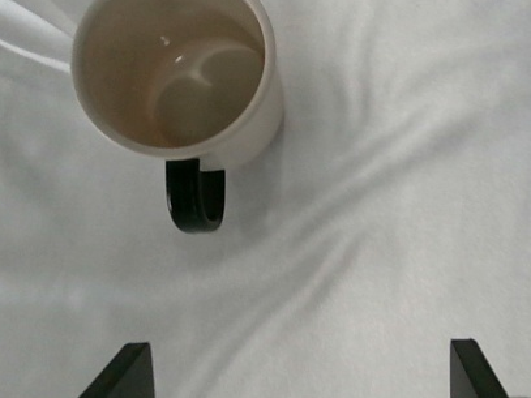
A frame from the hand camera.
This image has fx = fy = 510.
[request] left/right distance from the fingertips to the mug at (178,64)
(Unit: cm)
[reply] Left by 8cm
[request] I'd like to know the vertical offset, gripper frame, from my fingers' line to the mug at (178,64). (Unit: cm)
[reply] Up by 10cm
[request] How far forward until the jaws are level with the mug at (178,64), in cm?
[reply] 16cm
